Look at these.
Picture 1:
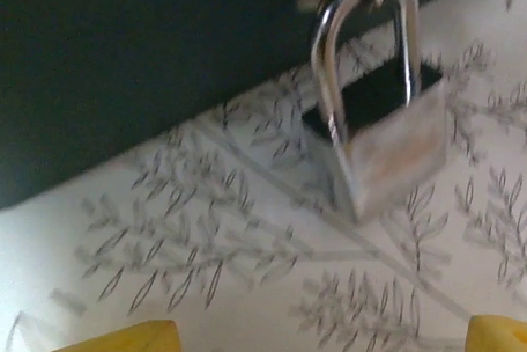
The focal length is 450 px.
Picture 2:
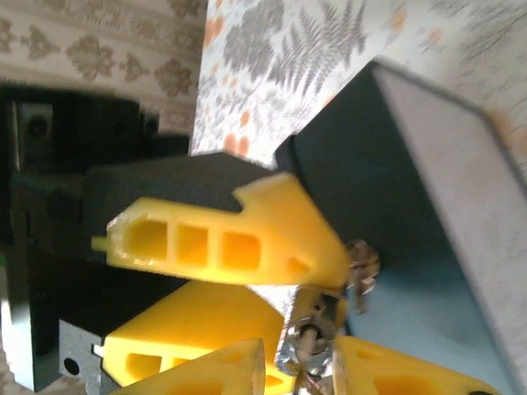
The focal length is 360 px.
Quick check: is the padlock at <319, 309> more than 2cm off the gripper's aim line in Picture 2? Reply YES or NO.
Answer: NO
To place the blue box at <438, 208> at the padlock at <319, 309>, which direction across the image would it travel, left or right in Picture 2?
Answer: Left
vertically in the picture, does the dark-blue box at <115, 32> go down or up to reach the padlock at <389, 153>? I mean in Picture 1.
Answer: Down
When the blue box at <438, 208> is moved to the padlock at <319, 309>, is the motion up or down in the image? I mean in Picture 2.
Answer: Down
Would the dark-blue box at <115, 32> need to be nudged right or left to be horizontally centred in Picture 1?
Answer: Right
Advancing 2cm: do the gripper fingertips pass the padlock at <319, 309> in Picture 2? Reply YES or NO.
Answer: YES
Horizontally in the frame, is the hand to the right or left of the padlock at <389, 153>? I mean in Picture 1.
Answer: Left
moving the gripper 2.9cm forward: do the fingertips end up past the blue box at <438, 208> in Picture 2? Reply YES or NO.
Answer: NO
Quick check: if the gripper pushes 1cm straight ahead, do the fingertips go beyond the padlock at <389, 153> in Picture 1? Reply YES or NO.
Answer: NO
